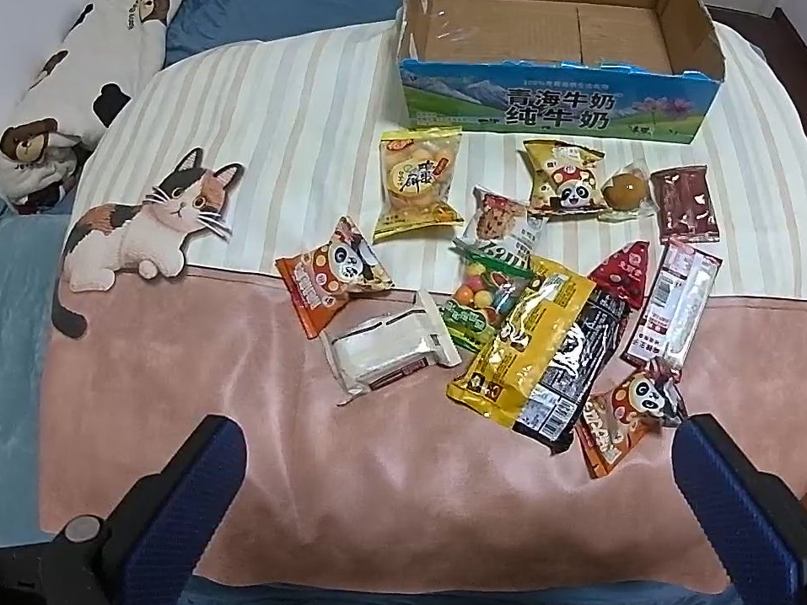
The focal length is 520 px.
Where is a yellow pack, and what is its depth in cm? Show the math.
Pixel: (513, 361)
Opposite edges: (477, 411), (562, 266)
Size in the image = √((562 - 477)² + (411 - 266)²) = 168 px
Real size ≈ 15.3 cm
Distance from the camera = focal length · real size / size in the image = 520 · 15.3 / 168 = 47.4 cm
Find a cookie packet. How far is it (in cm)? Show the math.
Pixel: (320, 277)
Opposite edges: (291, 301), (372, 249)
Size in the image = √((372 - 291)² + (301 - 249)²) = 96 px
Real size ≈ 9.0 cm
Distance from the camera = focal length · real size / size in the image = 520 · 9.0 / 96 = 48.8 cm
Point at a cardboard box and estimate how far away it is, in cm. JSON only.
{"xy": [518, 30], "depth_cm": 62.3}
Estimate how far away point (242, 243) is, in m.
0.48
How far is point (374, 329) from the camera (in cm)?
45.4
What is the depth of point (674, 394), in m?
0.41
